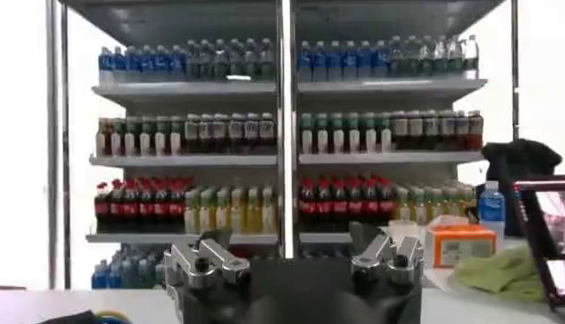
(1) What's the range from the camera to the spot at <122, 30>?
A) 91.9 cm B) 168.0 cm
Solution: B
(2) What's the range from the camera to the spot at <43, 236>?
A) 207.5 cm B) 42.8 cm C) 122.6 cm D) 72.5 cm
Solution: A
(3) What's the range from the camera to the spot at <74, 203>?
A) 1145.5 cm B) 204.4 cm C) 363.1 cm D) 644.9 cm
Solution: B
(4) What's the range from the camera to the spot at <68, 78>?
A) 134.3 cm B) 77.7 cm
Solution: A
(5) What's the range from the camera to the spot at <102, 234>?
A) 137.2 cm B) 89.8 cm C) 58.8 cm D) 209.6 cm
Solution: A
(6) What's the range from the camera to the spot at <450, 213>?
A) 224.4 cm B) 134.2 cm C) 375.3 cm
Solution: B
